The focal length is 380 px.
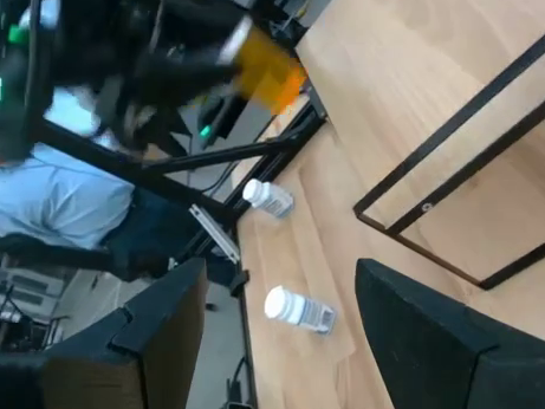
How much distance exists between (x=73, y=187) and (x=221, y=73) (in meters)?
1.238

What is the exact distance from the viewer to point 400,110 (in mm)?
342

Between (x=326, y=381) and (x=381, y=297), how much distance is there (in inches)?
17.05

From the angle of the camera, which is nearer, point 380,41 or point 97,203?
point 380,41

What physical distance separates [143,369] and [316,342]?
49.1 cm

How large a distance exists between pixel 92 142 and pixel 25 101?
398mm

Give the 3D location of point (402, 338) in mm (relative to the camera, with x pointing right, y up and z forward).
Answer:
(27, -28, 81)

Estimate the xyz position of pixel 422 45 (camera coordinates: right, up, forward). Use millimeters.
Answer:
(135, 143, 354)

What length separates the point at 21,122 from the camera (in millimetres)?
275

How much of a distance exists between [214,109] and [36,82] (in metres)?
0.834

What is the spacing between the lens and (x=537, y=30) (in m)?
0.265

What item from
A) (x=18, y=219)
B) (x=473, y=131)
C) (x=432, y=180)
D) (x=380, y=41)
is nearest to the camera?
(x=473, y=131)

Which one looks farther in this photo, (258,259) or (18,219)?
(18,219)

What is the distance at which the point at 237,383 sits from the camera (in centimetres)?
58.0

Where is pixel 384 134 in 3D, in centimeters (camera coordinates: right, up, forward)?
(9.8, 6.2, 34.6)

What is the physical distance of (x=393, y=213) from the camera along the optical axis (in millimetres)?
288

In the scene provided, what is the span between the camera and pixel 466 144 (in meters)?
0.267

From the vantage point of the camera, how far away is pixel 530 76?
23.0 cm

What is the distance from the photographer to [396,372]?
0.279ft

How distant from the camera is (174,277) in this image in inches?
3.51

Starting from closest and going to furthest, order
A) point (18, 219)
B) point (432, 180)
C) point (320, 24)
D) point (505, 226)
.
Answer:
point (432, 180) < point (505, 226) < point (320, 24) < point (18, 219)

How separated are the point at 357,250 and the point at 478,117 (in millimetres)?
308

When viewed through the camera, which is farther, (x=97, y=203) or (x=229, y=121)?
(x=97, y=203)
